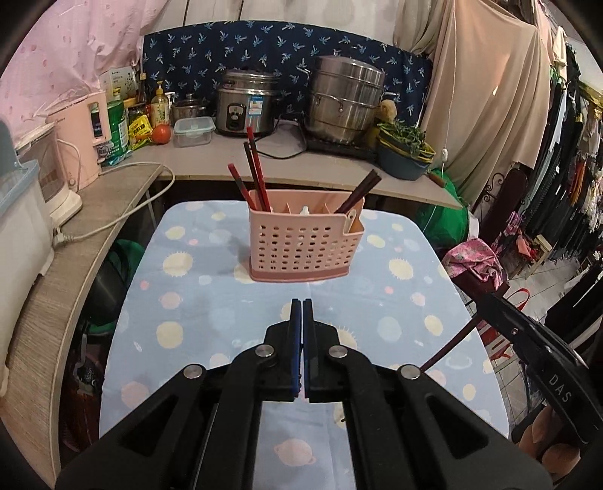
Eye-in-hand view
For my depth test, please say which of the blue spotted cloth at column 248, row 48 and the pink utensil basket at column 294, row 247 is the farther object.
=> The blue spotted cloth.
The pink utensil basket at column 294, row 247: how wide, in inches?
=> 7.0 in.
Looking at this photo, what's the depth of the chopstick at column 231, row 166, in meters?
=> 0.245 m.
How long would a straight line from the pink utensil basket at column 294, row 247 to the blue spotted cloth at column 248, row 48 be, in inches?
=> 39.0 in.
